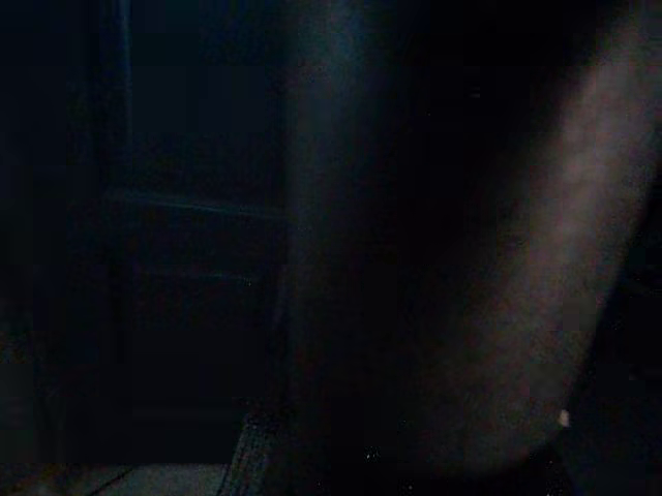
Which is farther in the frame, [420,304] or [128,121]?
[128,121]

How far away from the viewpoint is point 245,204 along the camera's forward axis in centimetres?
46.2

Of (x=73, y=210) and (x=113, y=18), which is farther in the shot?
(x=73, y=210)

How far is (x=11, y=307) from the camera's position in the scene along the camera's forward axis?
0.506 m

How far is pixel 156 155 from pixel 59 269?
0.637 ft

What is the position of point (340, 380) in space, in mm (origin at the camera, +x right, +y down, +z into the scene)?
(2, 24, 71)

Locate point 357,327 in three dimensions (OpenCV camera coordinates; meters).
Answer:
(0.004, 0.013, 0.066)

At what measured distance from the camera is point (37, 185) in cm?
42.9

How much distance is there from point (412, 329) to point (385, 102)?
0.033m

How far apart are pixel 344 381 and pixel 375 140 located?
0.135 ft

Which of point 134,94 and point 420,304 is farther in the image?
point 134,94

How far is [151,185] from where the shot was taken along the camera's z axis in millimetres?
443

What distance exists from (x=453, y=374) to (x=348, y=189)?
3.3cm

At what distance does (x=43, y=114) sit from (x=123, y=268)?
7.27 inches

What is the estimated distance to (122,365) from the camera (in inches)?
23.00

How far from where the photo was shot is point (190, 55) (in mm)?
381

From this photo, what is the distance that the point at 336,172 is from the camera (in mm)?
58

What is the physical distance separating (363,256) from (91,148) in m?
0.441

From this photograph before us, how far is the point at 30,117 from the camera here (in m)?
0.394

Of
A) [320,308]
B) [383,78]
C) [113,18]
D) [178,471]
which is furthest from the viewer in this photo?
[178,471]

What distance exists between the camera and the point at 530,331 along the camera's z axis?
62 millimetres

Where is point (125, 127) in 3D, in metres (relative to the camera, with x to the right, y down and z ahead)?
(-0.201, -0.112, 0.408)

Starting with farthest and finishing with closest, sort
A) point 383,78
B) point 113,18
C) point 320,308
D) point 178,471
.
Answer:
point 178,471 → point 113,18 → point 320,308 → point 383,78
